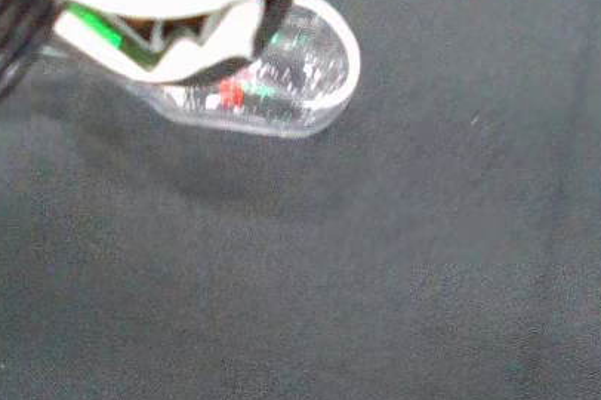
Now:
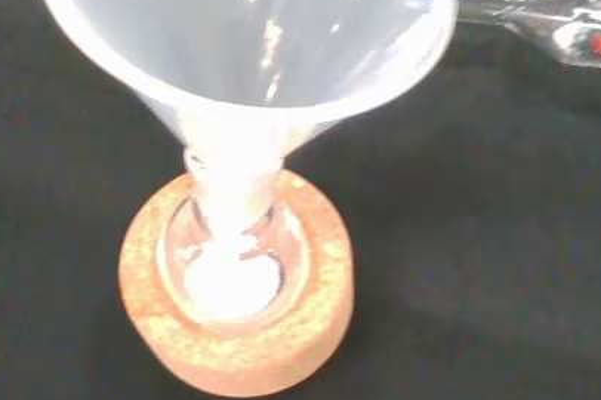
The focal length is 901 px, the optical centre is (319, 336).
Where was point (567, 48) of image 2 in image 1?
[179, 97]
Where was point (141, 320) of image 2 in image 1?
out of view
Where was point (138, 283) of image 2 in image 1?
out of view
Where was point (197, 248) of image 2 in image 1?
out of view
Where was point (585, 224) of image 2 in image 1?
[181, 362]
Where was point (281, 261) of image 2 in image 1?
out of view
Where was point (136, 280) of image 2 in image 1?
out of view
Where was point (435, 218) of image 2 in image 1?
out of view
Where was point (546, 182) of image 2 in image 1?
[128, 297]
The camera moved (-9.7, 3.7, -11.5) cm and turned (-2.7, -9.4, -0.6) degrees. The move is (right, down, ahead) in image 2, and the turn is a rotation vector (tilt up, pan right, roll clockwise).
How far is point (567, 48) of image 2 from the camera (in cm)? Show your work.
In image 1: (179, 97)
Lens distortion: small
Corrected for the turn = (179, 97) rotated by (2.7, 9.4, 0.6) degrees = (330, 53)
Shift in x = 330 - 567 = -237 px
Pixels from centre = 330 - 319 = 11 px
Depth = (focal length * move right - pixels from centre * move ahead) / shift = (901 * (-9.7) - 11 * (-11.5)) / (-237) = (-8739.7 - (-126.5)) / (-237) = -8613.2 / (-237) = 36.3 cm
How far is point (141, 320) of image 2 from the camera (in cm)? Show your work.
In image 1: out of view, so can't triangulate
Depth by eye ~ 30.5 cm
